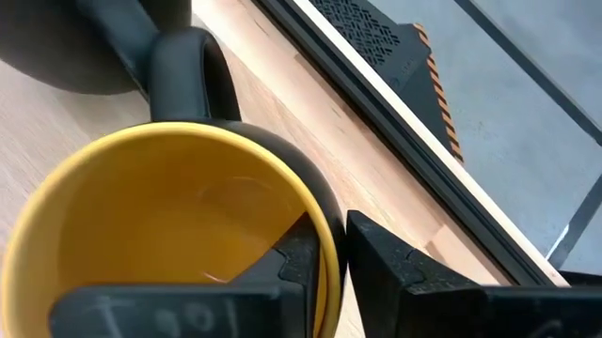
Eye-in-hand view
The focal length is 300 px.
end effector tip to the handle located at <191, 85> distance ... 6.6 cm
